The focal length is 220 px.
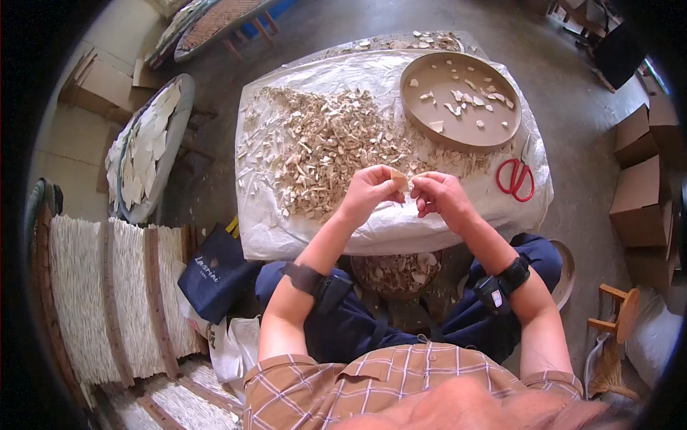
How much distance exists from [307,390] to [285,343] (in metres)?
0.08

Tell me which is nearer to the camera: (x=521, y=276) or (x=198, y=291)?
(x=521, y=276)

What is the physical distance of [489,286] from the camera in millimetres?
273

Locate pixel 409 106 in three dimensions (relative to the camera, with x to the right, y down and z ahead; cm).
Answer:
(11.7, -28.3, 44.7)

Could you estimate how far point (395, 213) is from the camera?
0.45 m

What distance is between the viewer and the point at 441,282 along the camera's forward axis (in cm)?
71.5

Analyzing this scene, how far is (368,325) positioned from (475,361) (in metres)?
0.24

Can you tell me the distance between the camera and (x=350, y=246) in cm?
47.0

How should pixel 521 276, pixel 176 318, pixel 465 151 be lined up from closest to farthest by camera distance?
pixel 521 276 → pixel 465 151 → pixel 176 318

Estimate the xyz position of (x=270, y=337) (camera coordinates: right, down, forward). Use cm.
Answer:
(-12.8, 15.7, 27.0)

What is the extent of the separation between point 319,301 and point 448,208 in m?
0.24

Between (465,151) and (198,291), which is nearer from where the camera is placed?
(465,151)

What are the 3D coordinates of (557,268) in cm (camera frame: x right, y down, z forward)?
(35.5, 7.2, 27.1)

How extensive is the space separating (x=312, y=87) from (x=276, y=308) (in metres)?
0.56

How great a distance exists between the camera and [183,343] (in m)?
0.77

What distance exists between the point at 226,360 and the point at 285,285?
2.392 feet

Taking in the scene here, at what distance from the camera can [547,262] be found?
0.27 metres

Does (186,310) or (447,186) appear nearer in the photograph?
(447,186)

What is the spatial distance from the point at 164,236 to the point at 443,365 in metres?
1.24

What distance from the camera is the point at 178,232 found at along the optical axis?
0.87 metres

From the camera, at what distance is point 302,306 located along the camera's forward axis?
0.32 meters

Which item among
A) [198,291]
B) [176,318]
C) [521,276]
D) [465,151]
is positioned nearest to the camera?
[521,276]

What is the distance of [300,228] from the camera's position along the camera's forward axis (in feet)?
1.62
